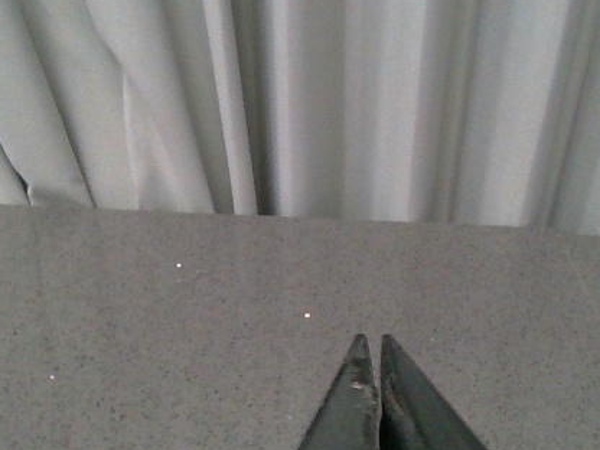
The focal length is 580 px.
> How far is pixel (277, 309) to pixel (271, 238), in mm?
126
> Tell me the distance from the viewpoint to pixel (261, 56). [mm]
626
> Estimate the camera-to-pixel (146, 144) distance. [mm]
672
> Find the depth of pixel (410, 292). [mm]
566
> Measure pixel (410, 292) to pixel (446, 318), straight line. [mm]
48
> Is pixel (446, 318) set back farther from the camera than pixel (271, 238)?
no
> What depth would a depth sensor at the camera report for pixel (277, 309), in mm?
548
